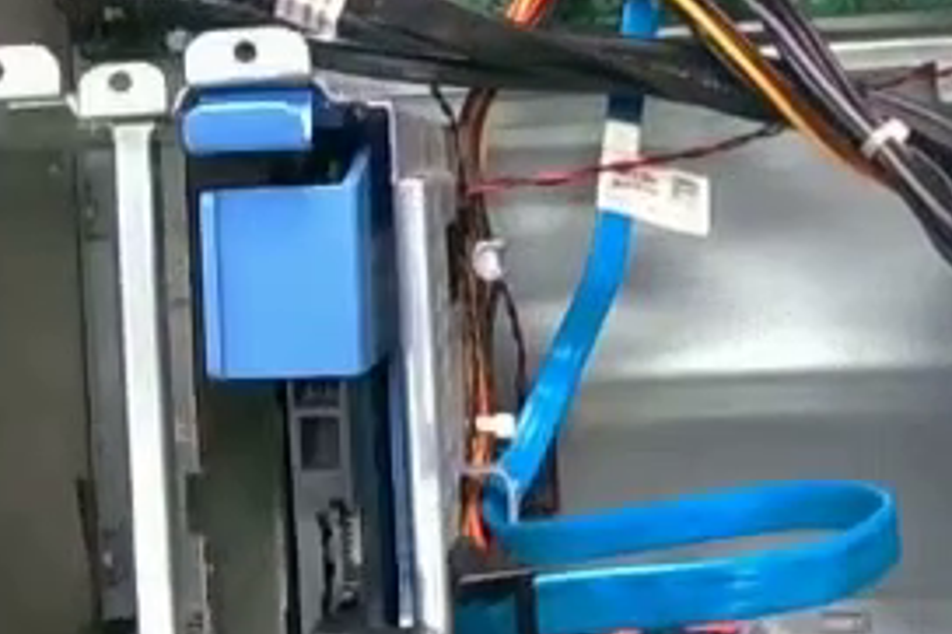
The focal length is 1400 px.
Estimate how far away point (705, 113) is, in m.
0.294
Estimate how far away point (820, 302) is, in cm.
34.0
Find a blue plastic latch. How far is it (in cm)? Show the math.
Pixel: (295, 264)
Edges: (289, 188), (300, 377)
Size in pixels = sqrt((300 - 289)^2 + (377 - 188)^2) = 189 px
Physical size ≈ 2.6 cm
Distance = focal length * physical size / size in pixels = 1400 * 2.6 / 189 = 19.3 cm
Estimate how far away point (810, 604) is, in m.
0.196
